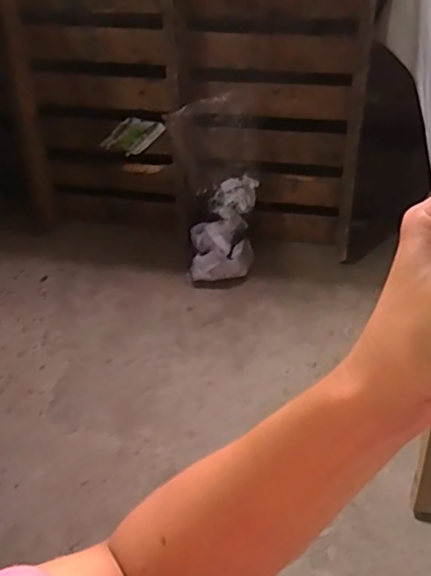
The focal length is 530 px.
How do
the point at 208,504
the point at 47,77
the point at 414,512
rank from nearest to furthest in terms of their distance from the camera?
the point at 208,504
the point at 414,512
the point at 47,77

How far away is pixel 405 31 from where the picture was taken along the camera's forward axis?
1110mm

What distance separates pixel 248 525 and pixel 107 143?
1.417m

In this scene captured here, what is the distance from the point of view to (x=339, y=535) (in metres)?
1.119

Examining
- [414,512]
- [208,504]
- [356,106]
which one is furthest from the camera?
[356,106]

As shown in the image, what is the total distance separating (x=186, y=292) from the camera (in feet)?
4.959

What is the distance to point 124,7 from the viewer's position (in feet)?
4.628

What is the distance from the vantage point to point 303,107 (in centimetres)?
137.0

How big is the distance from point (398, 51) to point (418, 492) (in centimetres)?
95.6

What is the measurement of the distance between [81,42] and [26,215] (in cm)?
53.1

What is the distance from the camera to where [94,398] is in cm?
136.9

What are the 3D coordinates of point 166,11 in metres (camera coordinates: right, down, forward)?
(-0.119, -0.671, 1.268)

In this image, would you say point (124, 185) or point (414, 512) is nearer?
point (414, 512)

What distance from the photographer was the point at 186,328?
1460 mm

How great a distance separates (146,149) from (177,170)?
129mm

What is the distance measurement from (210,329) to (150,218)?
0.379 m

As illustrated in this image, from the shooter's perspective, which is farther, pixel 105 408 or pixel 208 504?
pixel 105 408

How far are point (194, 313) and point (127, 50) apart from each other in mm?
721

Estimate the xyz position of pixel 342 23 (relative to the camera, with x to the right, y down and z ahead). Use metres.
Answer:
(0.296, -0.616, 1.198)

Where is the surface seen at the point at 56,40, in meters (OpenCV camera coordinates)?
(-0.417, -0.649, 1.394)

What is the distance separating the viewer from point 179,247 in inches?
60.50

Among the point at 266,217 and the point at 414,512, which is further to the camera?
the point at 266,217

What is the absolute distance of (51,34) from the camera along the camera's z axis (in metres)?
1.380
